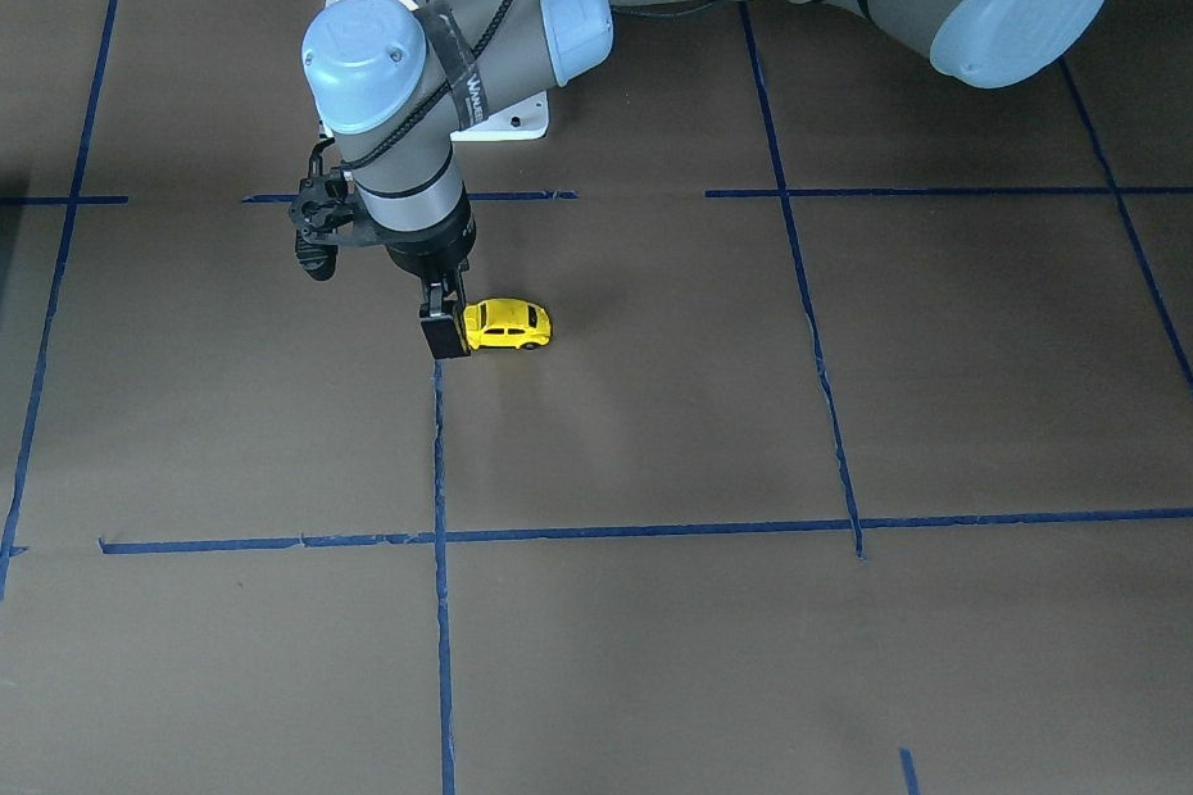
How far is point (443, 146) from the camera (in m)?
0.601
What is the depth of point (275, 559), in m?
0.815
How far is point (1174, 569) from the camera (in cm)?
85.1
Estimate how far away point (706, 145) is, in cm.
104.7
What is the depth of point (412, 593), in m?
0.812
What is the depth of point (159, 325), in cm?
91.5
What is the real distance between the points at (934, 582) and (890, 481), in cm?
10.5
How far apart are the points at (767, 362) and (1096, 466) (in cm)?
34.1
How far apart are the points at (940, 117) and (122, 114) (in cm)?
97.1
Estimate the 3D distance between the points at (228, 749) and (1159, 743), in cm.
81.2
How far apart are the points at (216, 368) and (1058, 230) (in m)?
0.947
